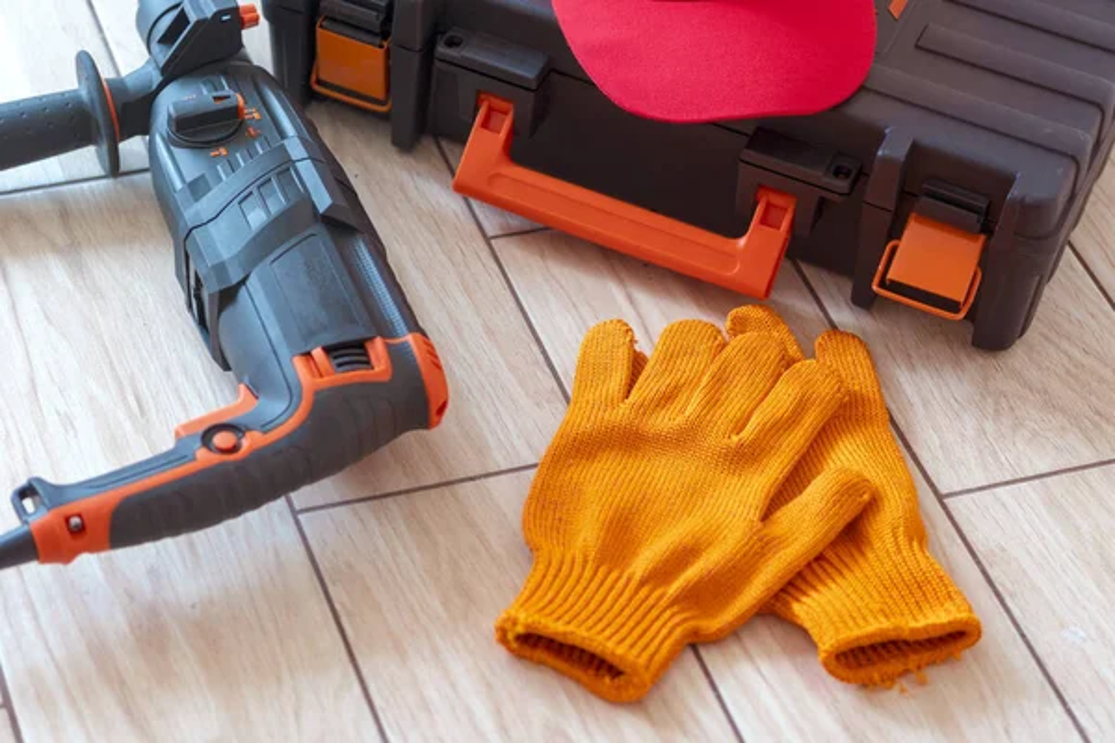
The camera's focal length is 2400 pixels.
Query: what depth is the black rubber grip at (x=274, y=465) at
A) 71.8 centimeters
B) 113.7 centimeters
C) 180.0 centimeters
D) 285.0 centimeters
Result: B
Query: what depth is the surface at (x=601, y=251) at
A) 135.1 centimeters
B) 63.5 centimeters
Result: A
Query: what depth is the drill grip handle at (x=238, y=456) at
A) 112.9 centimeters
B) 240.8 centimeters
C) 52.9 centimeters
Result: A
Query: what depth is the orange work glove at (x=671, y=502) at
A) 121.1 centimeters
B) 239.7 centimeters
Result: A
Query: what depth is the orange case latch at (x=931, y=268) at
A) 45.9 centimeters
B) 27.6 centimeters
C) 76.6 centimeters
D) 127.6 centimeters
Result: D
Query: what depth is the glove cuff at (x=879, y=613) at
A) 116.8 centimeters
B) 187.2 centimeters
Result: A
